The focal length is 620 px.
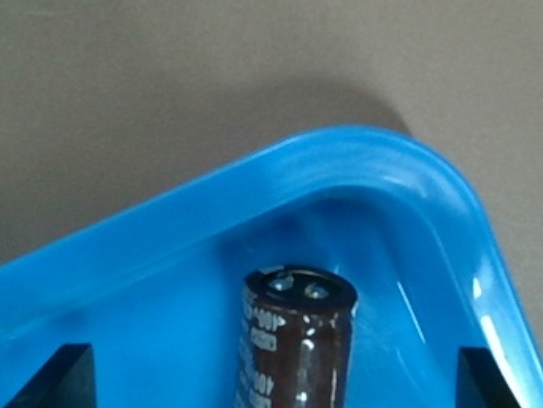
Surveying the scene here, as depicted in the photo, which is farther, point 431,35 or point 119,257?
point 431,35

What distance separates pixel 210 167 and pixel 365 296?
57 mm

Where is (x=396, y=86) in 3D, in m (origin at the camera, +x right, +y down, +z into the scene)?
(0.034, -0.032, 0.164)

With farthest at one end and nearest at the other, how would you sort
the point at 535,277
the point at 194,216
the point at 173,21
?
the point at 535,277
the point at 173,21
the point at 194,216

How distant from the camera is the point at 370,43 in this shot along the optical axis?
16.1 cm

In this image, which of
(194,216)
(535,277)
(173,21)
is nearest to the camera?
(194,216)

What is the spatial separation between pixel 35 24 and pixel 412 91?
0.100 m

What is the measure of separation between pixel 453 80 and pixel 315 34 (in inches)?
1.58

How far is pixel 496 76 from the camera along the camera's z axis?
164 mm

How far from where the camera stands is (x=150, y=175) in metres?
0.168

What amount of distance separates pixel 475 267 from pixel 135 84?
0.097 metres

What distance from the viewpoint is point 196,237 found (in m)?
0.139

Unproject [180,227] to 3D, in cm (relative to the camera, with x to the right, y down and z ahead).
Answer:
(-2.0, 0.5, 13.8)

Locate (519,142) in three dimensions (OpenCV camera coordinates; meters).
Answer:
(0.071, -0.018, 0.169)

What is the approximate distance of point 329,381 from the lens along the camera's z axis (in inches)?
5.88

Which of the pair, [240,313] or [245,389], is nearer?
[245,389]

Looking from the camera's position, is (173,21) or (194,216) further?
(173,21)

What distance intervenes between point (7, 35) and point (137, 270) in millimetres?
71

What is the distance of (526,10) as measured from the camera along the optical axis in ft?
0.524

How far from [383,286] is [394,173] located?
51mm

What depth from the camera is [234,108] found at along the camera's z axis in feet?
0.539

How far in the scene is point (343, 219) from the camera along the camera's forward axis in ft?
0.563

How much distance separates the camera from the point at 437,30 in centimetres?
16.0
